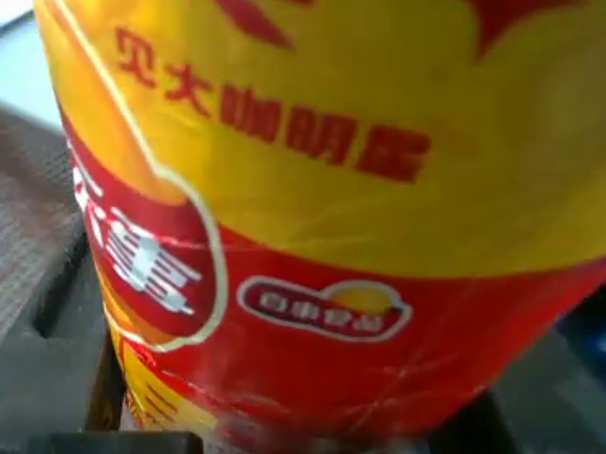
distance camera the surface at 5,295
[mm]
Roughly 473 mm from the viewpoint.
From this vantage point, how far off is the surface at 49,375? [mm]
Around 73 mm.
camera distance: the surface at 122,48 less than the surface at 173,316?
yes
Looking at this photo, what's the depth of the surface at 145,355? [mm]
70 mm from the camera.
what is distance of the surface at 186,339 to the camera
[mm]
63 mm.
